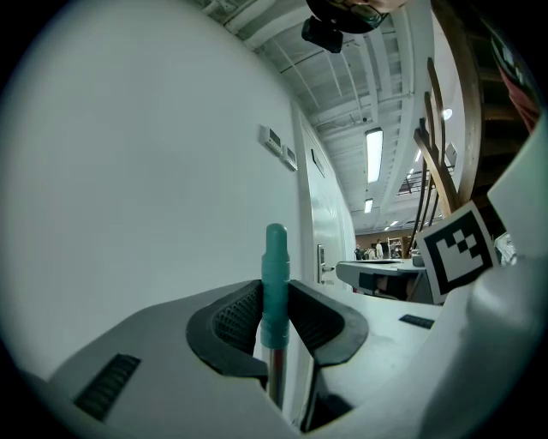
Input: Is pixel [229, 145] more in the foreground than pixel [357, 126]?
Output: yes
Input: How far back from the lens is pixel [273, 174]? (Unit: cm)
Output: approx. 39.4 cm
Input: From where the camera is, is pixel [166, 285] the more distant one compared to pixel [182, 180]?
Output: no
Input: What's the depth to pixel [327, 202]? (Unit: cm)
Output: approx. 101.7 cm
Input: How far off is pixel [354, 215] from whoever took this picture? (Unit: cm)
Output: approx. 441.4 cm
